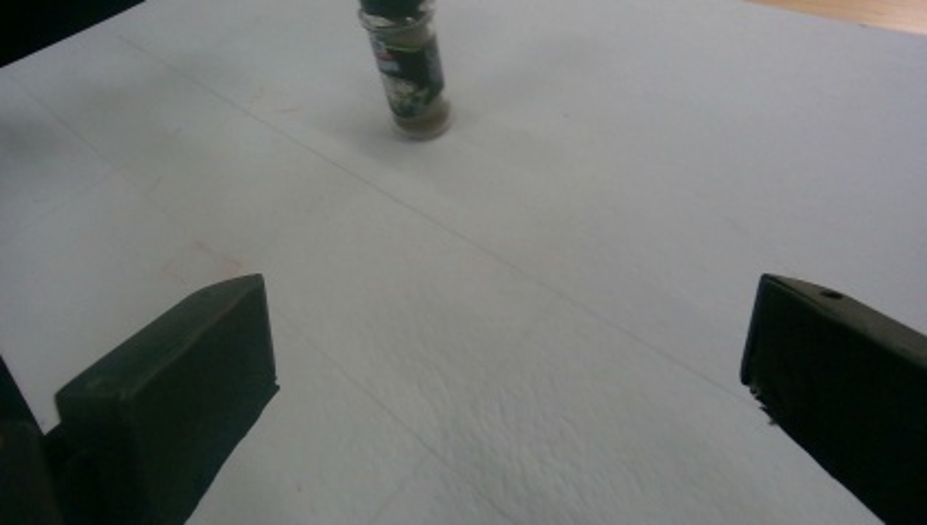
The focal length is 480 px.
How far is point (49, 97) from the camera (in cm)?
39.7
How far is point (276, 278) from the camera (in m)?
0.256
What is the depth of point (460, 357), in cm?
21.6
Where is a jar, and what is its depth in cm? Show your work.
Pixel: (405, 68)
Edges: (379, 69), (440, 61)
Apparent size = √((440 − 379)² + (69 − 61)²) = 62 px
Real size ≈ 3.5 cm
Depth = focal length × real size ÷ apparent size = 480 × 3.5 ÷ 62 = 27.1 cm
